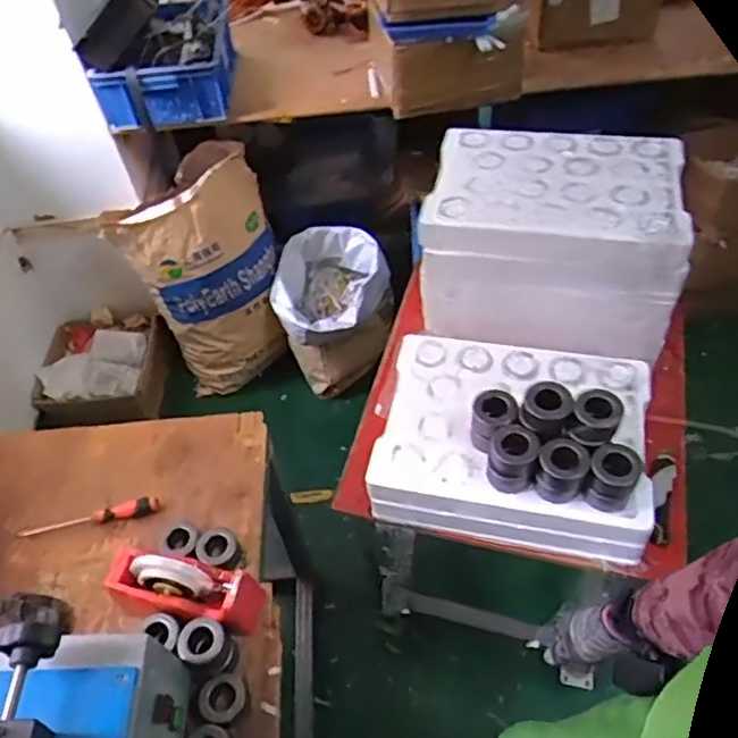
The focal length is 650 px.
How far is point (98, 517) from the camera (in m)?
1.040
